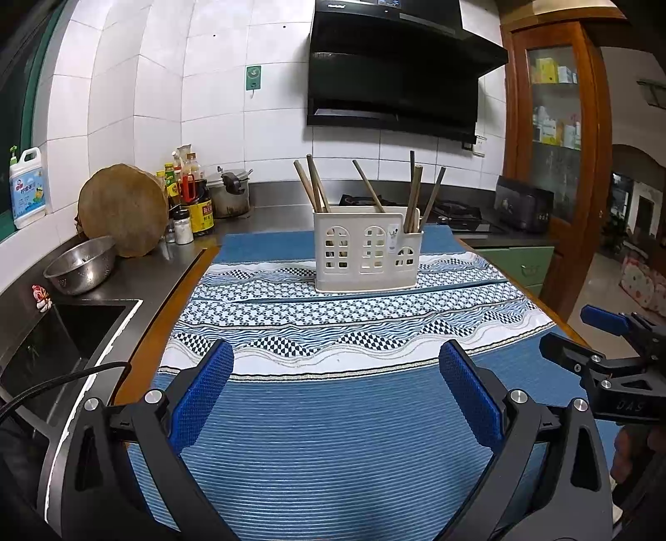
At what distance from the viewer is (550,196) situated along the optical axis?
2.892 feet

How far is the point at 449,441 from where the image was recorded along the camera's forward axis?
0.673ft

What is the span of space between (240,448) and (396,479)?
154mm

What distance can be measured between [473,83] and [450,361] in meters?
1.495

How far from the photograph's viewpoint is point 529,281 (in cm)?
100.5

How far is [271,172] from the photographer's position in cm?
113.4

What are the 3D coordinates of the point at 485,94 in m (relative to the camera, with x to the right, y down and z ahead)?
(0.876, -1.031, 1.056)

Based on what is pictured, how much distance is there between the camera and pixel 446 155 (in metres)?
1.213

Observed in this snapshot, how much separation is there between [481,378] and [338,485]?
19.1cm

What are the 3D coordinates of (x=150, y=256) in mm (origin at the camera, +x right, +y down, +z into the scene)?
(-579, -42, 651)

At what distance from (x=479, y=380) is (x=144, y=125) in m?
1.090

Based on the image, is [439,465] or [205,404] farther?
[439,465]

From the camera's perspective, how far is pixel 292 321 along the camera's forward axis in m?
0.390

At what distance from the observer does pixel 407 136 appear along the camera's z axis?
3.754 ft

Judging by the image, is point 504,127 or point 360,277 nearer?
point 360,277

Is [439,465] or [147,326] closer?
[439,465]

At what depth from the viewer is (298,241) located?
67.4cm

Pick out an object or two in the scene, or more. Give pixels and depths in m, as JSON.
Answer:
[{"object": "white utensil holder", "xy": [365, 249], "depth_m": 0.428}]
